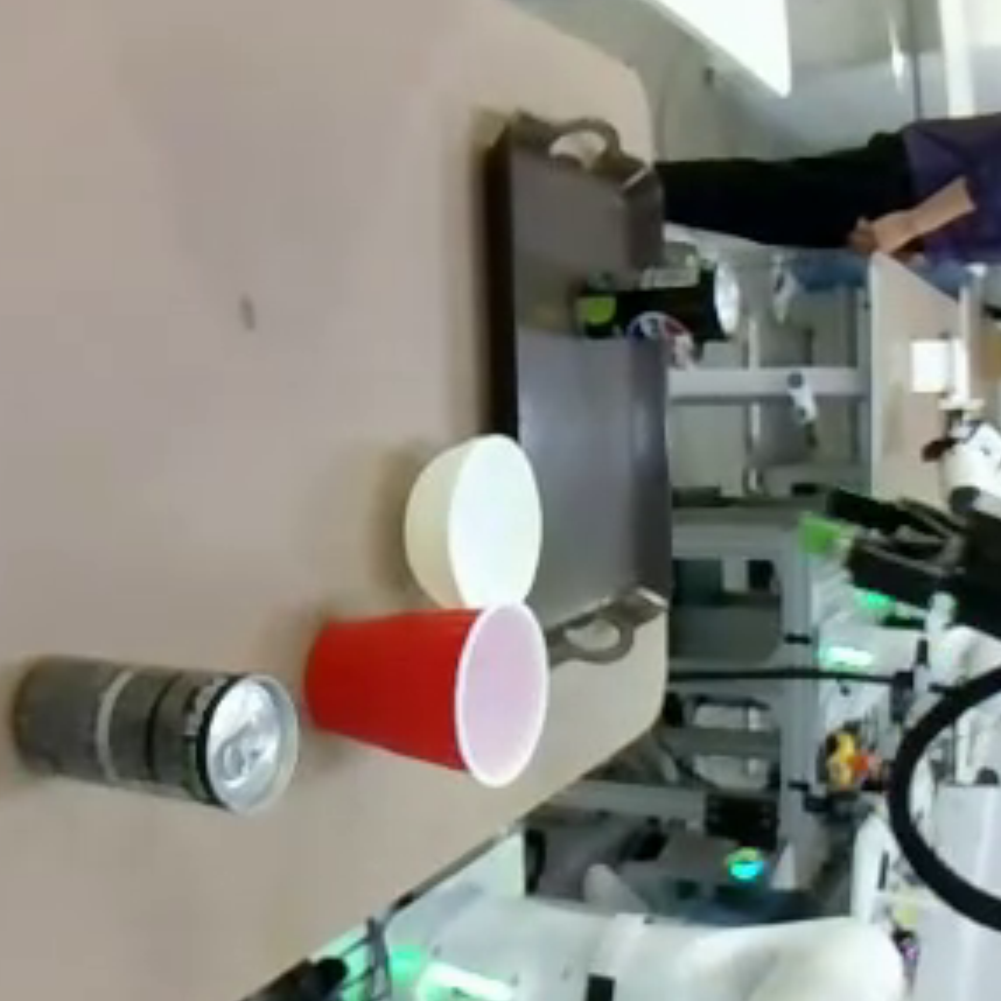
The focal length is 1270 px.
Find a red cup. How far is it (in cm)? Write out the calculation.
Location: (446, 691)
Edges: (427, 610), (427, 761)
Span in the image = 761 - 610 = 151 px
Actual span ≈ 8.7 cm
Depth = focal length · actual span / span in the image = 1270 · 8.7 / 151 = 73.2 cm
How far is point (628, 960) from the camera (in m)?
1.196
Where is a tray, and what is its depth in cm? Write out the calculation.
Location: (568, 194)
Edges: (571, 122), (585, 658)
Span in the image = √((585 - 571)² + (658 - 122)²) = 536 px
Actual span ≈ 46.5 cm
Depth = focal length · actual span / span in the image = 1270 · 46.5 / 536 = 110.2 cm
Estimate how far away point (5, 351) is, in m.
0.541
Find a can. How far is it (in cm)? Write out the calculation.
Location: (211, 736)
Edges: (150, 791), (162, 669)
Span in the image = √((162 - 150)² + (791 - 669)²) = 123 px
Actual span ≈ 5.1 cm
Depth = focal length · actual span / span in the image = 1270 · 5.1 / 123 = 52.7 cm
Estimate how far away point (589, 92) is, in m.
1.110
